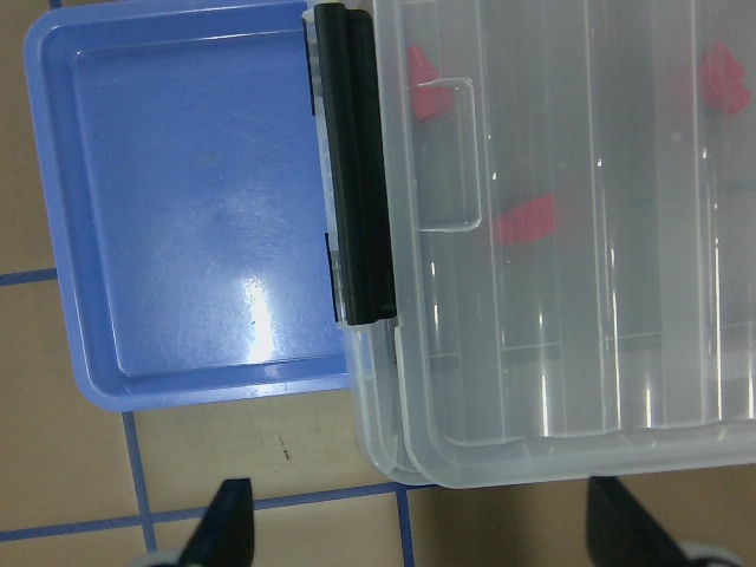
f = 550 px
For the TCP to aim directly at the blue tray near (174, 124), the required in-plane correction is 0.19 m to the left and 0.16 m up.
